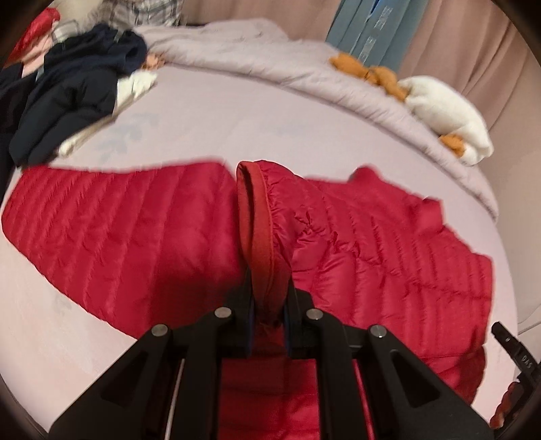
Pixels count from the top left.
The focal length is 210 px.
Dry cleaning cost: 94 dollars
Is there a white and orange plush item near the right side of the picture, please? Yes, a white and orange plush item is near the right side.
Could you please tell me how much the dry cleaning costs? 94 dollars
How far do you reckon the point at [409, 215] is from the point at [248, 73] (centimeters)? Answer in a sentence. Going straight from the point at [409, 215] to the point at [248, 73] covers 49.8 cm.
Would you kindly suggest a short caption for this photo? Red jacket spread on a bed
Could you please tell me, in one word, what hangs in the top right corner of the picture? Curtain
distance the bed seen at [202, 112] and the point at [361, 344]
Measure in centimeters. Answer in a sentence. The Euclidean distance from the bed seen at [202, 112] to the point at [361, 344] measures 37.8 cm.
